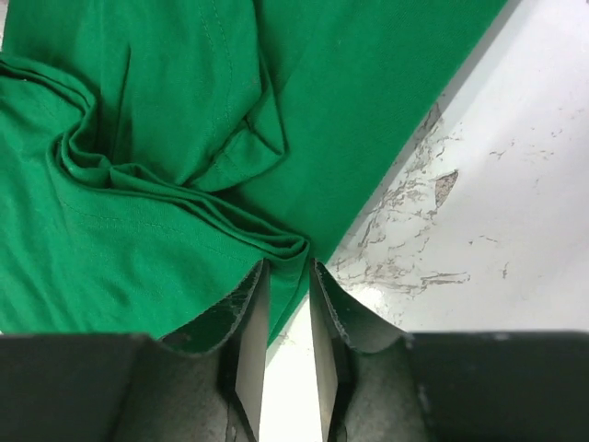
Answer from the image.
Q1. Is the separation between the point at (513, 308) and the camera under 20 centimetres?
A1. yep

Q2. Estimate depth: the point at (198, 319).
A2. Estimated at 8.9 centimetres.

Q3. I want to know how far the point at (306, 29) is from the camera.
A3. 13.6 centimetres from the camera.

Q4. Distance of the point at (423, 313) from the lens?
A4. The point at (423, 313) sits about 15.5 centimetres away.

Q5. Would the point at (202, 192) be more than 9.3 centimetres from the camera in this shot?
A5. yep

